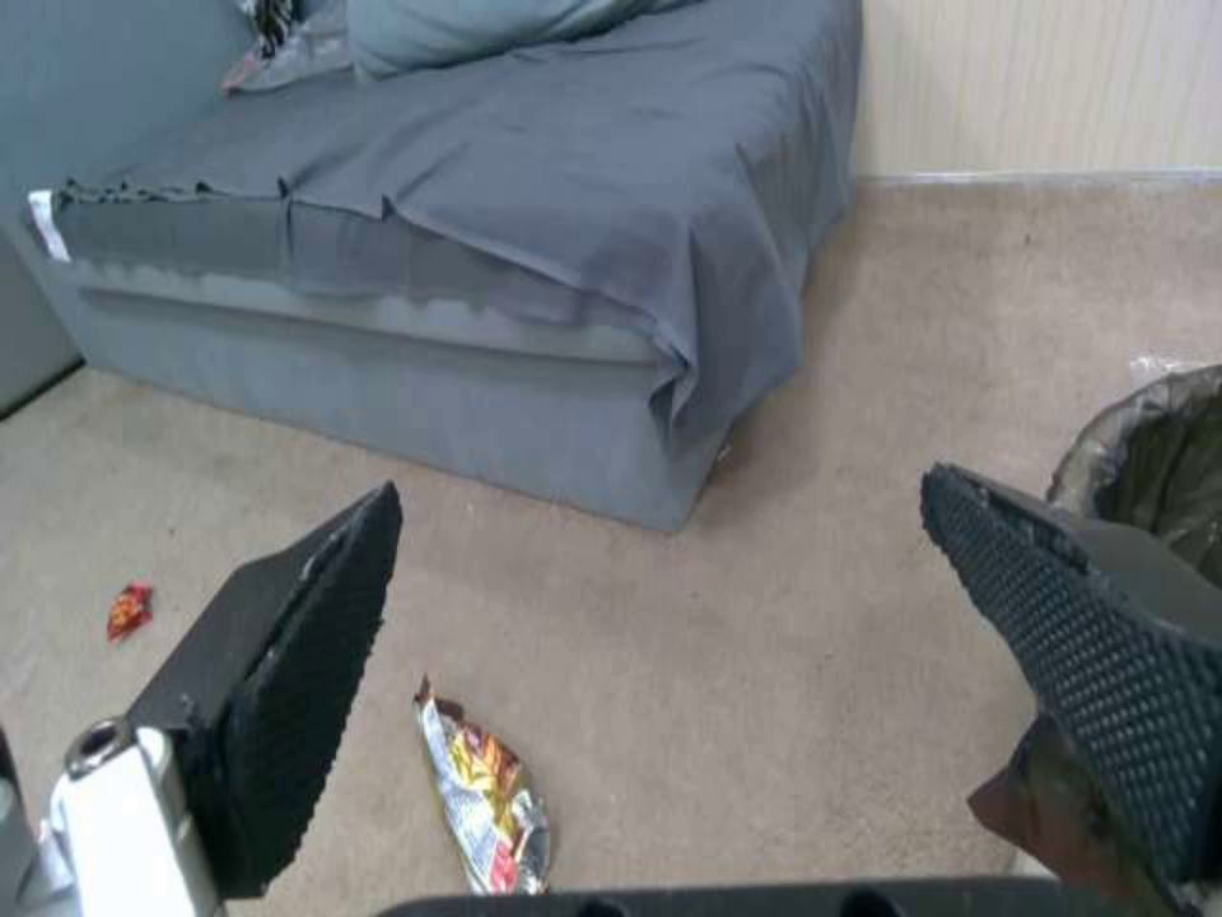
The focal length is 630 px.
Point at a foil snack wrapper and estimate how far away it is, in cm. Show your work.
Pixel: (484, 796)
Opposite edges: (441, 799), (527, 770)
Apparent size = sqrt((527 - 441)**2 + (799 - 770)**2) = 91 px
Real size ~ 7.8 cm
Distance from the camera = focal length * real size / apparent size = 630 * 7.8 / 91 = 54.0 cm
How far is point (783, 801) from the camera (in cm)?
49.9
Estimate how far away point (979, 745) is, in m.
0.505
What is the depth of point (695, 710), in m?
0.560
